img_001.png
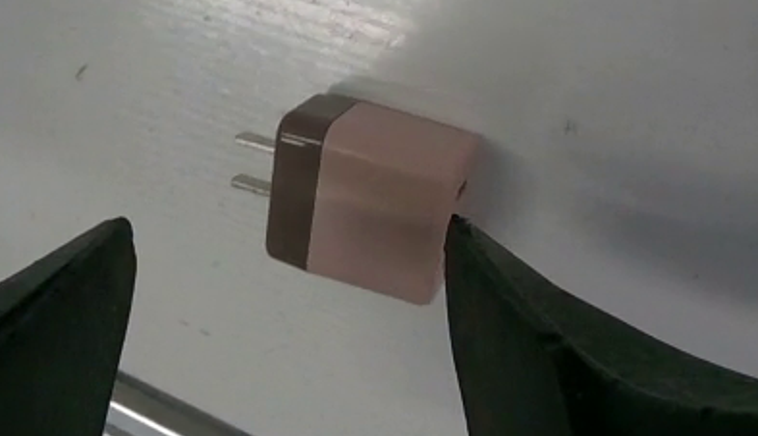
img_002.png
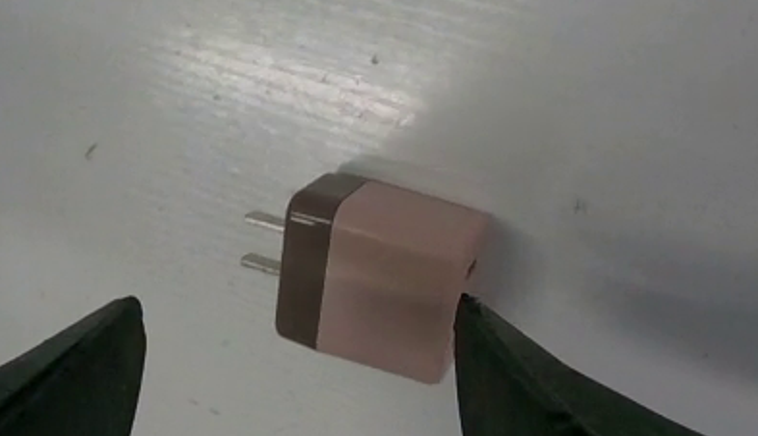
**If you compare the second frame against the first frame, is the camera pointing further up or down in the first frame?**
Down

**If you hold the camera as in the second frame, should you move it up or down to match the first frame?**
Down

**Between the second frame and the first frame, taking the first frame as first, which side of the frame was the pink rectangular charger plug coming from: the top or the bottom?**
The top

